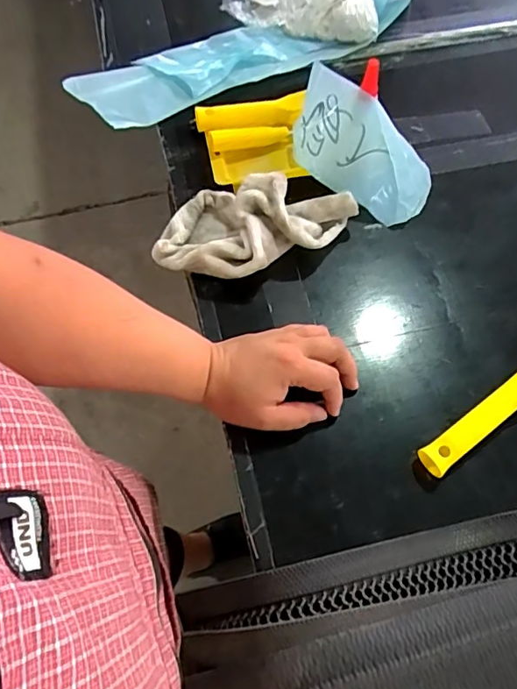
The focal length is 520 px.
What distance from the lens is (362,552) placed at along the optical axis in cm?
41.7

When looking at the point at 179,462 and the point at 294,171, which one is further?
the point at 179,462

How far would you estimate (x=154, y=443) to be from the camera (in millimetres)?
1370

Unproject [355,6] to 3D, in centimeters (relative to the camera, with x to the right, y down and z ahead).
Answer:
(12.9, -45.0, 66.4)

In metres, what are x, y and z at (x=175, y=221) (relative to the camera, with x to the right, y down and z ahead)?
(-0.086, -0.129, 0.544)

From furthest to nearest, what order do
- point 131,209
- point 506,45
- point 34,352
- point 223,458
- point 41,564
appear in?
point 131,209
point 223,458
point 506,45
point 34,352
point 41,564

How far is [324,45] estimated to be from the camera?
68.6 cm

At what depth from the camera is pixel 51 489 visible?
0.252 metres

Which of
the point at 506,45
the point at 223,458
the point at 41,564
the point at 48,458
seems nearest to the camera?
the point at 41,564

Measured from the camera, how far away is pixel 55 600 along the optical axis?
221mm

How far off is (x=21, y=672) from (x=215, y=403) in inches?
10.65

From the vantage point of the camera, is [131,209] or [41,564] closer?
[41,564]

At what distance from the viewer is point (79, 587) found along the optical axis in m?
0.245

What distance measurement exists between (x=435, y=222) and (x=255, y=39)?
0.365 meters

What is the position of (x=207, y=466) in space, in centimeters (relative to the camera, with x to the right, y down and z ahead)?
(-12.3, 29.6, 130.2)

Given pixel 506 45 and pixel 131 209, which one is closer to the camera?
pixel 506 45

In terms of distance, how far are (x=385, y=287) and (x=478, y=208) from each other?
15.8cm

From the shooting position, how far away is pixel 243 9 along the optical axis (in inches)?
28.02

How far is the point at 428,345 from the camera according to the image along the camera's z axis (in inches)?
20.17

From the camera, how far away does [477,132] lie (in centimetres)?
62.2

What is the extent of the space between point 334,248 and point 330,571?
1.032 feet

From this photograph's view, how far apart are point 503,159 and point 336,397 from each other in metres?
0.387

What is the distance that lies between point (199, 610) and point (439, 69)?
27.88 inches
